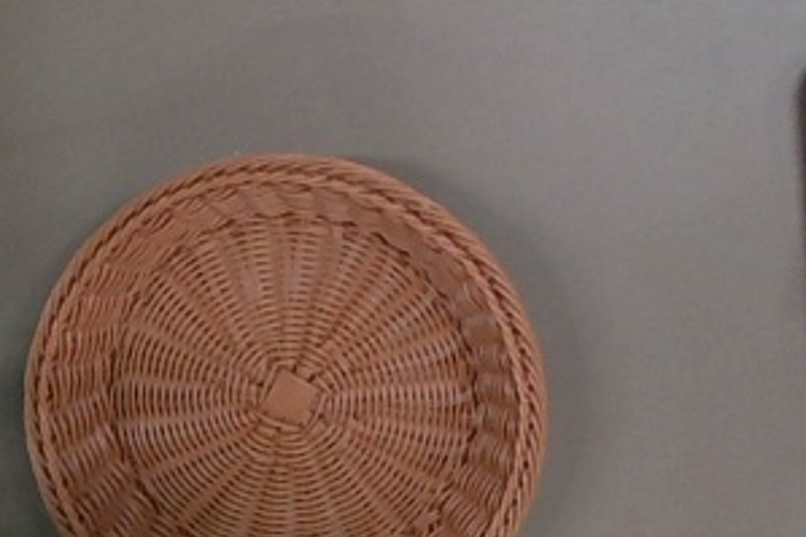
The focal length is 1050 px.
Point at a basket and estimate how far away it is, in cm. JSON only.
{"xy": [287, 406], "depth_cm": 62.7}
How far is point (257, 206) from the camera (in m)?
0.598
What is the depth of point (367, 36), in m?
0.612
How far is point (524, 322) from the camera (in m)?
0.573
